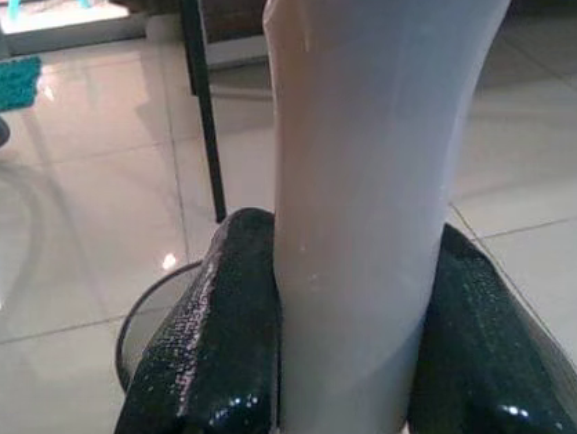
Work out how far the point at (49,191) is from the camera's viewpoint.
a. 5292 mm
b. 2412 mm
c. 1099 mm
c
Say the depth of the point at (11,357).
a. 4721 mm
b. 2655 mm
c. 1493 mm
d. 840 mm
d
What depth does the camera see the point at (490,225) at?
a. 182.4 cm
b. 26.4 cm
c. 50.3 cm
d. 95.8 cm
d
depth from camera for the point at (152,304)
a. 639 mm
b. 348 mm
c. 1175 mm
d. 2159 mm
a
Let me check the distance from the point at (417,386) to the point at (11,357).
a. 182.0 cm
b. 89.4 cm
b
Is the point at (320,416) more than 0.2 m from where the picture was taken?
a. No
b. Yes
a
